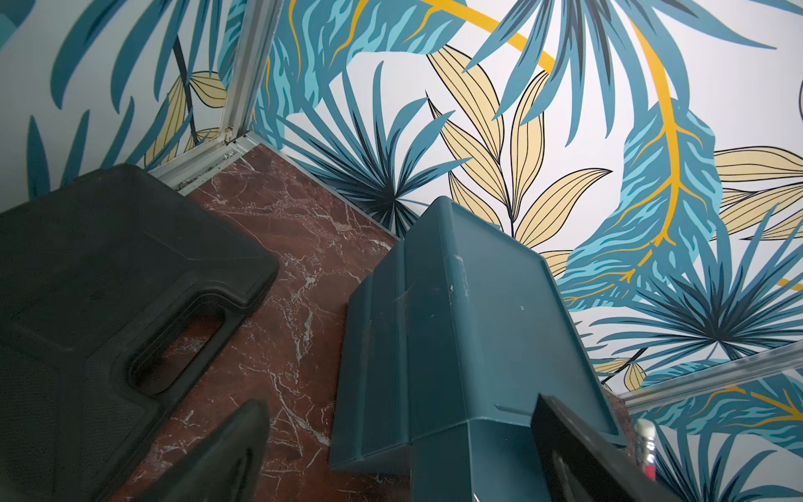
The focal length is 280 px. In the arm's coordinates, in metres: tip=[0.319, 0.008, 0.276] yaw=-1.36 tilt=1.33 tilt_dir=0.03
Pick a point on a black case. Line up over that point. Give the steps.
Black case: at (118, 258)
Going straight down, the gripper lands at: (239, 489)
Offset right in the picture: about -0.152 m
Offset up in the picture: about 0.134 m
Picture right, in the arm's axes = (cos(yaw), sin(yaw)) = (cos(-1.36), sin(-1.36)) = (0.209, -0.978)
Picture up, in the arm's axes = (-sin(yaw), cos(yaw)) = (0.978, 0.209)
Move = offset right * picture right + offset up * picture up = -0.152 * (0.209, -0.978) + 0.134 * (0.978, 0.209) = (0.099, 0.177) m
Goal = tip + move = (0.319, 0.008) + (0.099, 0.177) = (0.418, 0.185) m
Distance to move = sqrt(0.099^2 + 0.177^2) = 0.203 m
Lined up before moving (within 0.02 m)? 0.203 >= 0.02, so no
